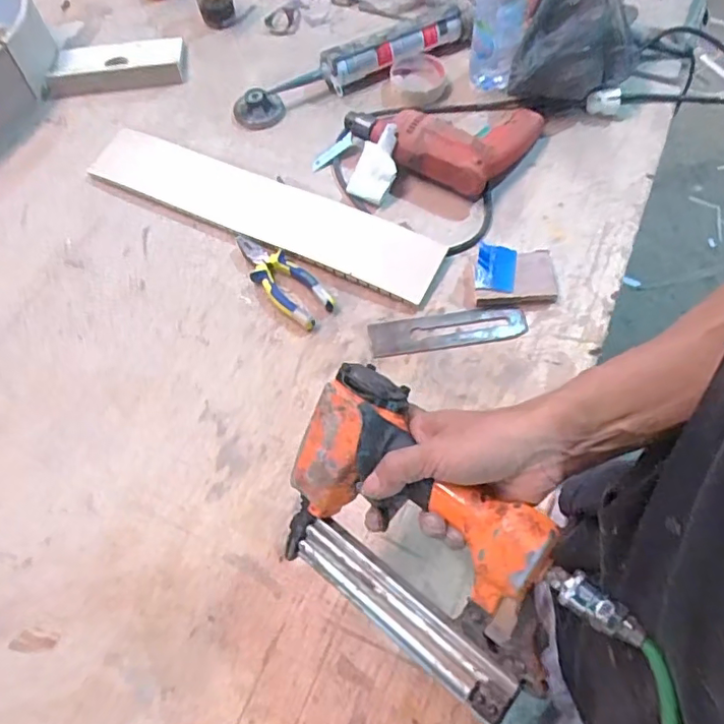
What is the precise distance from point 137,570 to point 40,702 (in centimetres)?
12.9

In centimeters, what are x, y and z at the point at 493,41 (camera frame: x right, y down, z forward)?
(17.8, -43.5, 78.4)

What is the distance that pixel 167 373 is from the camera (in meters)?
0.65

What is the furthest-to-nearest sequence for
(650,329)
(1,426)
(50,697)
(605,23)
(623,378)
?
(650,329)
(605,23)
(1,426)
(50,697)
(623,378)

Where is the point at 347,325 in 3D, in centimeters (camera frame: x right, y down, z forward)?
(-1.7, -4.2, 67.0)

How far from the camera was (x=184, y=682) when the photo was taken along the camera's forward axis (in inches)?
20.56

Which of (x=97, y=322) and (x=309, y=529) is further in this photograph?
(x=97, y=322)

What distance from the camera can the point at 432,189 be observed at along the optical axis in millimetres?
746

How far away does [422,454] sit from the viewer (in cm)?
39.0

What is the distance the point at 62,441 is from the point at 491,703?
488 mm

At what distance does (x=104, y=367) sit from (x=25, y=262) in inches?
7.50

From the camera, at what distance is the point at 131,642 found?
1.760ft

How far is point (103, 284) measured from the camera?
710mm

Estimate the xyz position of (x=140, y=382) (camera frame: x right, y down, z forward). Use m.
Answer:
(-0.249, 0.023, 0.651)

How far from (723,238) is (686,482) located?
170.8 centimetres

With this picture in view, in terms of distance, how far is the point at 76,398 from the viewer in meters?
0.64

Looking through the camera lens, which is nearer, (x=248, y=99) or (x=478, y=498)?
(x=478, y=498)

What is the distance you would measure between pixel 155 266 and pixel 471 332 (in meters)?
0.40

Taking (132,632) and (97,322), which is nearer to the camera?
(132,632)

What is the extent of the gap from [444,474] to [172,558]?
0.33m

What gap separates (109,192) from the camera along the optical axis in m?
0.78

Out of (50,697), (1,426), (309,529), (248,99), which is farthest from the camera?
(248,99)

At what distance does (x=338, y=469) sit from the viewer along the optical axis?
1.415ft
